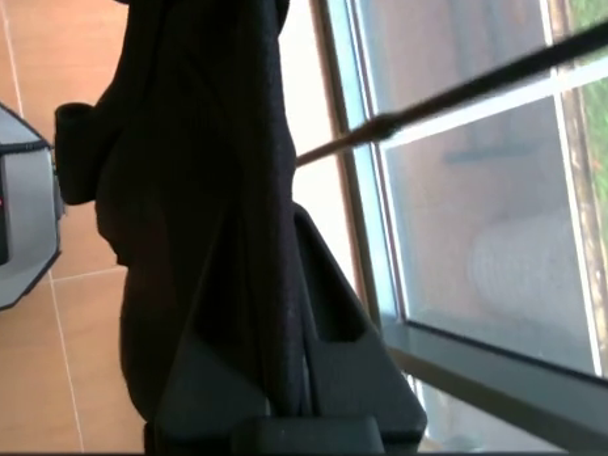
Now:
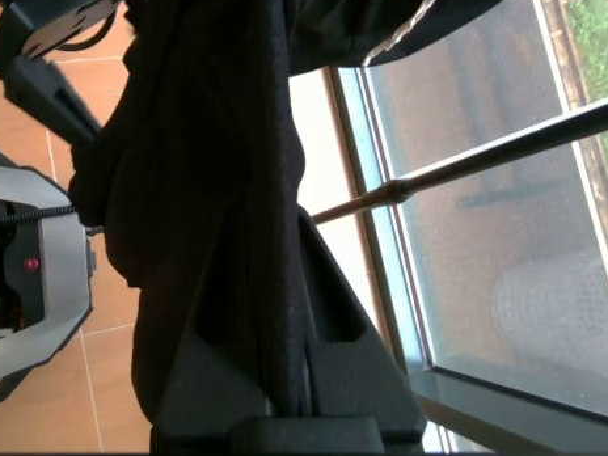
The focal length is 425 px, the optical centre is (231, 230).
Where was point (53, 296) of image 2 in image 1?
[17, 238]
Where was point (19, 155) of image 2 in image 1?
out of view
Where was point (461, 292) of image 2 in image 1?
[440, 249]
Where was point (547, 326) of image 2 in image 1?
[521, 283]
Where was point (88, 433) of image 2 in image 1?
[59, 380]
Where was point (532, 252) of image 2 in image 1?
[514, 208]
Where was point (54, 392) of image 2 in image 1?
[23, 338]
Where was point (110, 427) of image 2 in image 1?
[82, 375]
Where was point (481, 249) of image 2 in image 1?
[463, 205]
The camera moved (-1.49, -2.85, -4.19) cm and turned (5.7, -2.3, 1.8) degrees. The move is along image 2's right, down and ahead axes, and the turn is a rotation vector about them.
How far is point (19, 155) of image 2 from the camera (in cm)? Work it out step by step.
Match in image 1: out of view, so can't triangulate
Depth by eye ~ 118.1 cm
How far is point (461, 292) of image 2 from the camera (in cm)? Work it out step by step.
Match in image 1: (440, 249)
Lens distortion: small
Corrected for the turn = (440, 249) rotated by (-5.7, 2.3, -1.8) degrees = (465, 285)
Disparity in y = 285 - 292 = -7 px, too small to triangulate
Depth by eye ~ 126.9 cm
